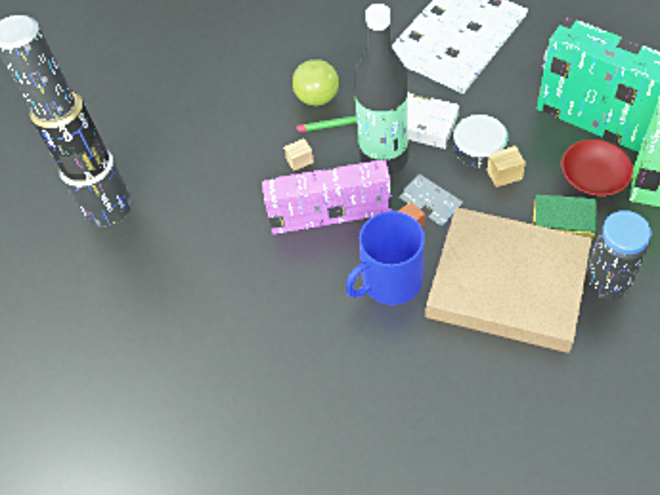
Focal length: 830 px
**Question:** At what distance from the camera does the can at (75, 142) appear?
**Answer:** 43.5 inches

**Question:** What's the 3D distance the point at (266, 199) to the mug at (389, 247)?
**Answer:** 7.3 inches

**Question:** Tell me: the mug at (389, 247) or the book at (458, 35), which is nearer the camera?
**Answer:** the mug

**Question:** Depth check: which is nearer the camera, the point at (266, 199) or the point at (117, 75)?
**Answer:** the point at (266, 199)

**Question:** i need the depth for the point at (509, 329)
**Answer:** 43.0 inches

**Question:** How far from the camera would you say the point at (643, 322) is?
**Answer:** 43.6 inches

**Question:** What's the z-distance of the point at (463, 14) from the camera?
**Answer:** 56.5 inches

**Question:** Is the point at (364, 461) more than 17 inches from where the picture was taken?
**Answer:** yep

